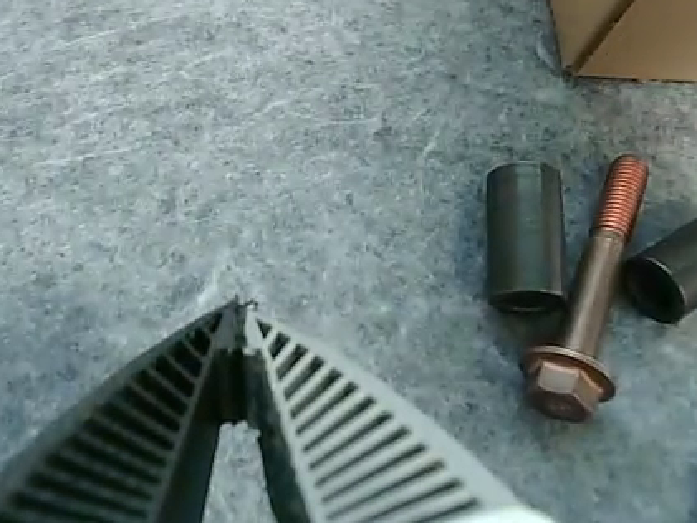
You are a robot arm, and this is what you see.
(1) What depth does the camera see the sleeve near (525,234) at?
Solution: 0.176 m
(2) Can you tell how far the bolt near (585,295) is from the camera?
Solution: 0.179 m
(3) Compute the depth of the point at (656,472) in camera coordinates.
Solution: 0.175 m
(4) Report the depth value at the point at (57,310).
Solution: 0.164 m
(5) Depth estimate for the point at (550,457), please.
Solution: 0.171 m
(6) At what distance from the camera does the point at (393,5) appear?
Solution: 0.215 m
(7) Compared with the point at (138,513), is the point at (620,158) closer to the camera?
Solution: Nope
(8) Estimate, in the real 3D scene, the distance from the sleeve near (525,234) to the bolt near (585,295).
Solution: 0.020 m
